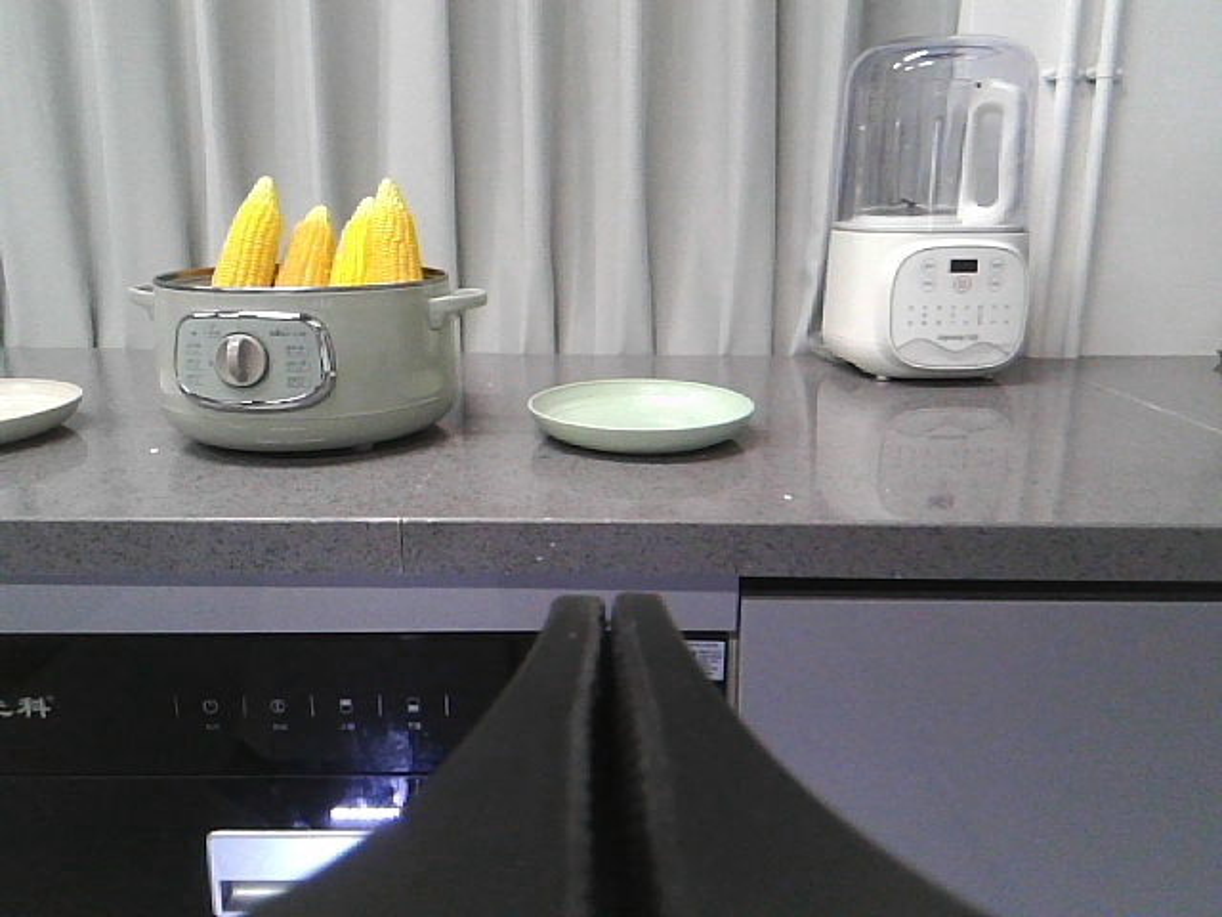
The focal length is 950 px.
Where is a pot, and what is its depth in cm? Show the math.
Position in the image: (264, 367)
Opposite edges: (157, 359), (457, 359)
Span in the image = 457 - 157 = 300 px
Real span ≈ 24.0 cm
Distance from the camera = focal length × real span / span in the image = 950 × 24.0 / 300 = 76.0 cm
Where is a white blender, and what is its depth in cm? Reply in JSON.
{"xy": [927, 256], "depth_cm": 101.9}
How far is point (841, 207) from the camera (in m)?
1.17
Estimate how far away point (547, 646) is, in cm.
10.5
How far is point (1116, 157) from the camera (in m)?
1.16
